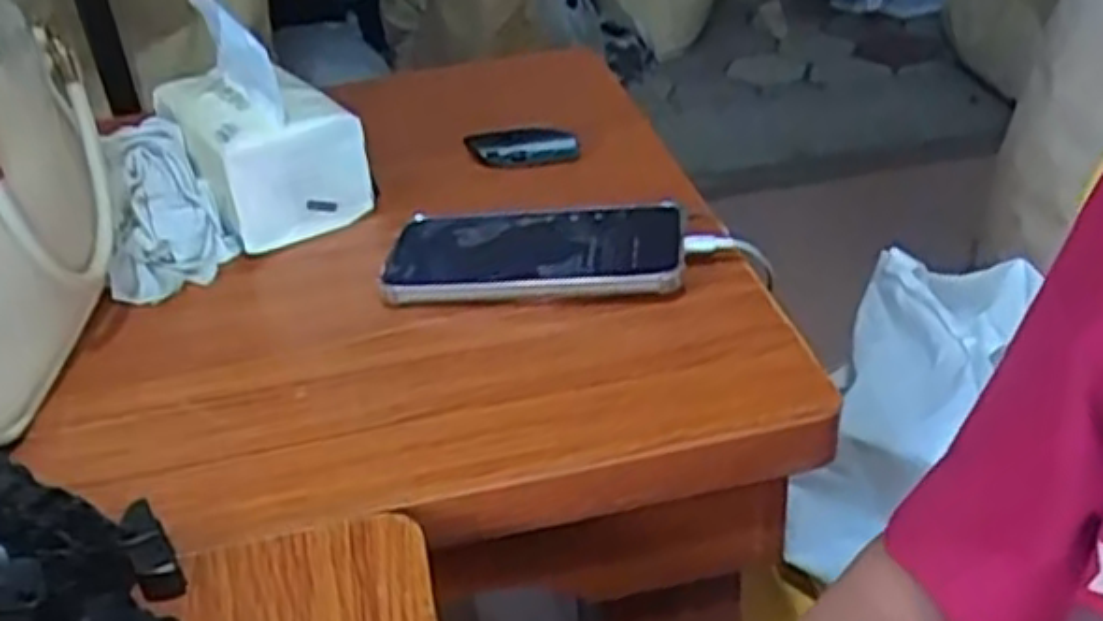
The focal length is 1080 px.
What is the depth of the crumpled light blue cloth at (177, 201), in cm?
65.8
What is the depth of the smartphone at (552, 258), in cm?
61.3
